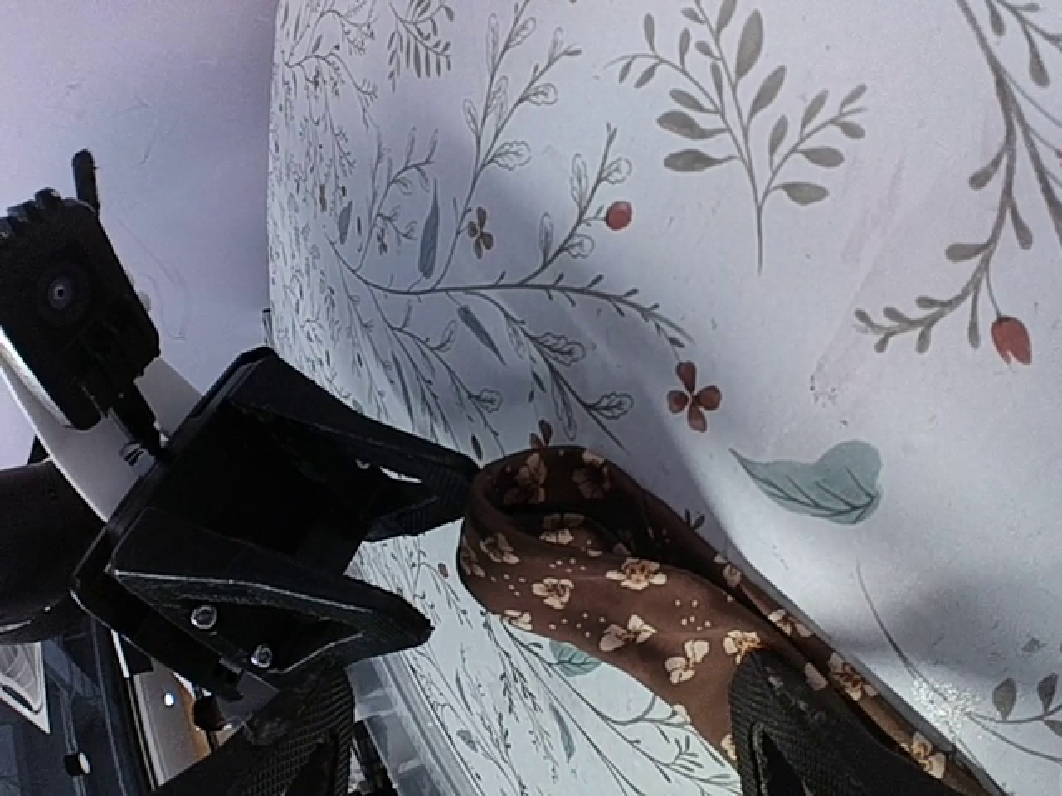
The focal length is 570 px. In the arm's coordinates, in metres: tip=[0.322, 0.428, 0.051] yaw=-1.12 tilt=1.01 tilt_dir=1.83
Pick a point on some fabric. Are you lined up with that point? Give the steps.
Fabric: pixel (573, 554)
Going straight down, the gripper lands at: (626, 641)
Error right in the image ≈ -0.011 m
Error up in the image ≈ 0.018 m
Image right, in the arm's axes = (cos(yaw), sin(yaw)) = (cos(-1.12), sin(-1.12)) = (0.436, -0.900)
Image up, in the arm's axes = (-sin(yaw), cos(yaw)) = (0.900, 0.436)
Move = error right × image right + error up × image up = -0.011 × (0.436, -0.900) + 0.018 × (0.900, 0.436) = (0.011, 0.018) m
Target = tip + move = (0.322, 0.428) + (0.011, 0.018) = (0.333, 0.446) m
Length of the move = √(0.011² + 0.018²) = 0.021 m
Lined up (within 0.02 m)? 0.021 ≥ 0.02, so no
